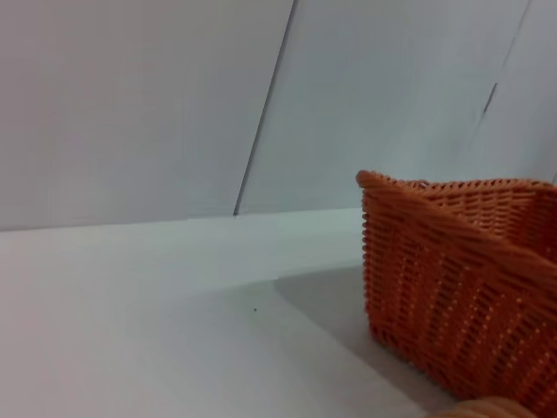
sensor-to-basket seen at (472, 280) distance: 31.9 cm.
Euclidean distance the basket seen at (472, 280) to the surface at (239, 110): 24.2 cm.
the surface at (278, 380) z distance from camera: 33.5 cm.
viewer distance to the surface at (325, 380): 34.9 cm.
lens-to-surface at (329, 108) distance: 54.1 cm.
